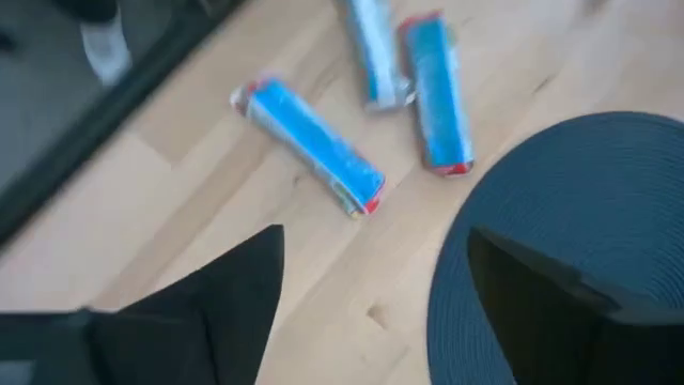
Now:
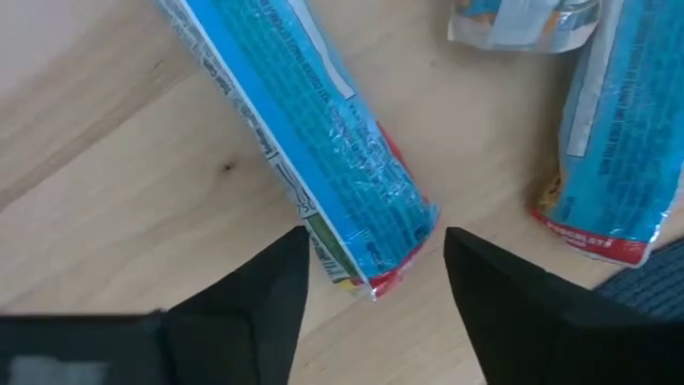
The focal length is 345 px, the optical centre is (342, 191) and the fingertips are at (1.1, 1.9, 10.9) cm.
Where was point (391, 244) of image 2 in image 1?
[369, 188]
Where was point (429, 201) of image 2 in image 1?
[379, 171]
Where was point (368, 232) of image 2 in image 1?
[358, 185]
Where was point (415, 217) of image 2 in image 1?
[375, 177]
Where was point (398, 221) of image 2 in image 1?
[369, 179]
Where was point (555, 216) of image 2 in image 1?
[432, 162]
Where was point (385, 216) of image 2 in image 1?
[363, 178]
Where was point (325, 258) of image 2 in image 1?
[343, 202]
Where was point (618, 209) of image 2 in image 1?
[450, 152]
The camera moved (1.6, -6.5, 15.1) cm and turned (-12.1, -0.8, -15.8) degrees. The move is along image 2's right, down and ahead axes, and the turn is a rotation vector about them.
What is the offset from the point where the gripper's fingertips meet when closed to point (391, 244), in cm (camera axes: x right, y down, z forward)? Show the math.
Same point in image 1: (369, 188)
Lens distortion: small
Corrected for the turn = (369, 188) rotated by (12.1, 0.8, 15.8) degrees = (384, 123)
Disparity in y = 123 - 244 = -121 px
Pixels from centre = 123 - 191 = -68 px
Depth = (focal length * move down - pixels from centre * move ahead) / disparity = (345 * (-6.5) - (-68) * 15.1) / (-121) = (-2242.5 - (-1026.8)) / (-121) = -1215.7 / (-121) = 10.0 cm
Right of the camera = (x - centre x) * depth / focal length = (391 - 342) * 10.0 / 345 = 1.4 cm
Down from the camera = (y - centre y) * depth / focal length = (244 - 191) * 10.0 / 345 = 1.5 cm
From the fingertips = (right, down, depth) - fingertips = (1.4, 1.5, 10.0) - (1.1, 1.9, 10.9) = (0.3, -0.4, -0.9) cm
Between the fingers? yes
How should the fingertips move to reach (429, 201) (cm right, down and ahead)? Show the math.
Same point in image 1: (379, 171)
Lens distortion: small
Corrected for the turn = (379, 171) rotated by (12.1, 0.8, 15.8) degrees = (400, 109)
Disparity in y = 109 - 201 = -92 px
Pixels from centre = 109 - 191 = -82 px
Depth = (focal length * move down - pixels from centre * move ahead) / disparity = (345 * (-6.5) - (-82) * 15.1) / (-92) = (-2242.5 - (-1238.2)) / (-92) = -1004.3 / (-92) = 10.9 cm
Right of the camera = (x - centre x) * depth / focal length = (429 - 342) * 10.9 / 345 = 2.7 cm
Down from the camera = (y - centre y) * depth / focal length = (201 - 191) * 10.9 / 345 = 0.3 cm
From the fingertips = (right, down, depth) - fingertips = (2.7, 0.3, 10.9) - (1.1, 1.9, 10.9) = (1.6, -1.6, 0.0) cm
Between the fingers? maybe
